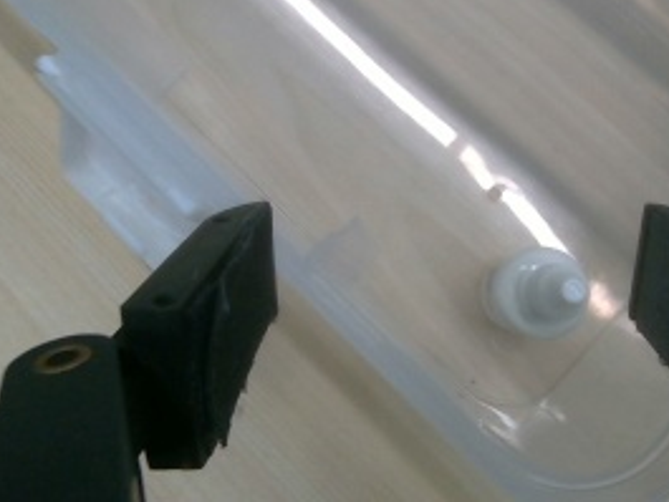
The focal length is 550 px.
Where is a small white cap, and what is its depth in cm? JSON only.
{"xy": [538, 283], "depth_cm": 22.9}
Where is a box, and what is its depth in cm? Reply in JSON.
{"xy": [460, 71], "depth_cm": 24.9}
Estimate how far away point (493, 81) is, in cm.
24.8
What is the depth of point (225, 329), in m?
0.077
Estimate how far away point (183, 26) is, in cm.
25.5
